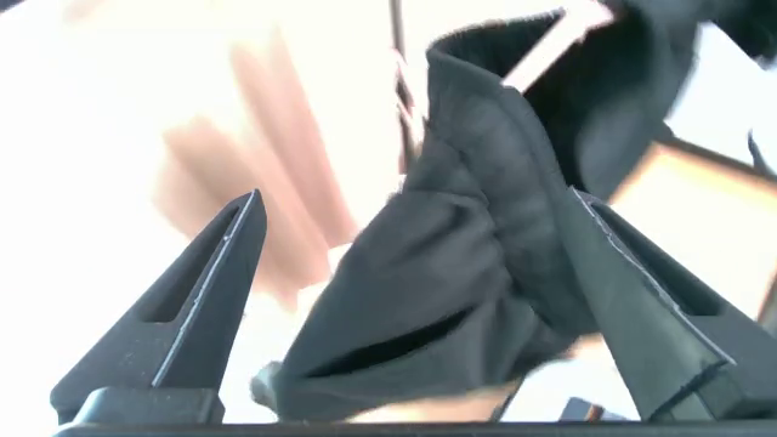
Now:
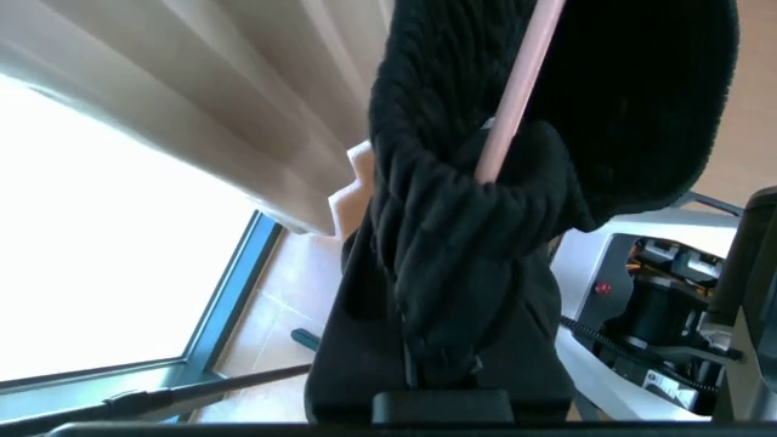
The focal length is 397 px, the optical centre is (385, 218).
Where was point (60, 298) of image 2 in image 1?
out of view
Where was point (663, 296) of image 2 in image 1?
out of view
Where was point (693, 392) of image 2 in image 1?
out of view
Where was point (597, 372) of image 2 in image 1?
out of view
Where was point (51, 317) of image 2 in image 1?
out of view
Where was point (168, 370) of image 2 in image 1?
out of view
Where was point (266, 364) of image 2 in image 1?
out of view
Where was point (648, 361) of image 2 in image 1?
out of view
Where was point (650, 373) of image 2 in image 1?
out of view
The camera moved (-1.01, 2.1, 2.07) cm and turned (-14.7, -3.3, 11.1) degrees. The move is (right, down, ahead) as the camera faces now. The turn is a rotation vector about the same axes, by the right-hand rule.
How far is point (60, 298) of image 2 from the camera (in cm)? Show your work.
Match in image 1: out of view, so can't triangulate
Estimated depth: about 85.2 cm
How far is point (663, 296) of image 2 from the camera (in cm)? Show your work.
Match in image 1: out of view, so can't triangulate
Estimated depth: about 88.9 cm
